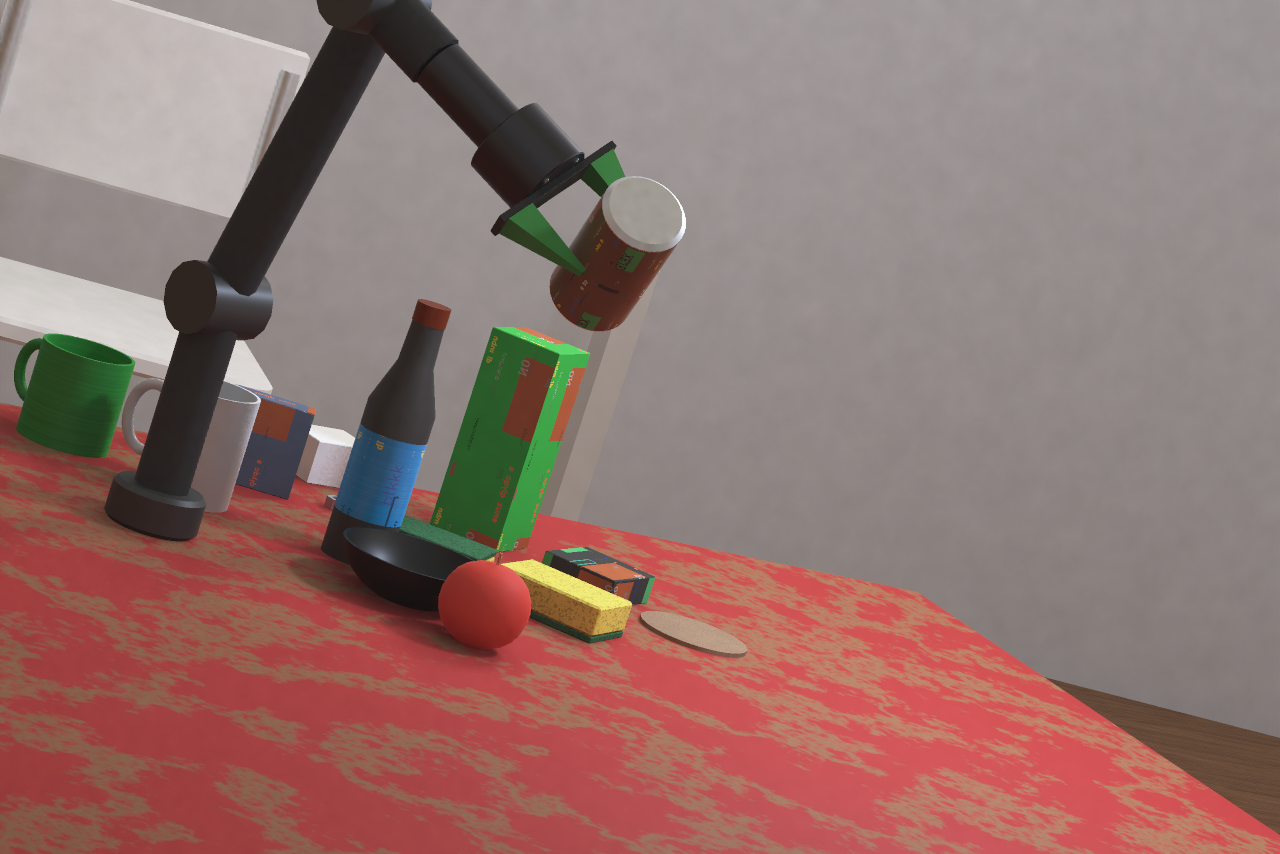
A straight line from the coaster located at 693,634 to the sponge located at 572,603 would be 0.2 meters long.
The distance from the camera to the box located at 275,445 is 3.2 meters.
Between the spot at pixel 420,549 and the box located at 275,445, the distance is 0.2 meters.
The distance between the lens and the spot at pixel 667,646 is 3.2 meters.
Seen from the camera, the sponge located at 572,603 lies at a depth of 3.1 meters.
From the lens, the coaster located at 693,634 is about 3.2 meters away.
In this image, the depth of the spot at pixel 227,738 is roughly 2.5 meters.
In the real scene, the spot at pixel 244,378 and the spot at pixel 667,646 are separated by 1.7 meters, point to point.
